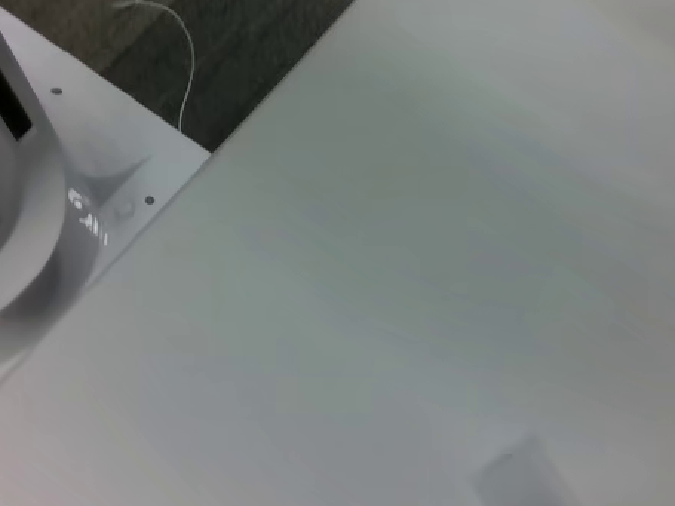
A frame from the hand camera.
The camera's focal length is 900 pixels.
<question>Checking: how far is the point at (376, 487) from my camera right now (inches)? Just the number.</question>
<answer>8.6</answer>
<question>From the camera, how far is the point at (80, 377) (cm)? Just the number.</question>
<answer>22.7</answer>
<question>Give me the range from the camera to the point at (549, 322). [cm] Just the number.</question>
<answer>23.5</answer>
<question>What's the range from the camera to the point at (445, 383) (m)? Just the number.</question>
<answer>0.228</answer>
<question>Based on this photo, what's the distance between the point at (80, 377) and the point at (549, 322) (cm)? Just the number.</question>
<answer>12.0</answer>
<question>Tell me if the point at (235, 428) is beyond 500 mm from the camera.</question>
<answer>Nope.</answer>
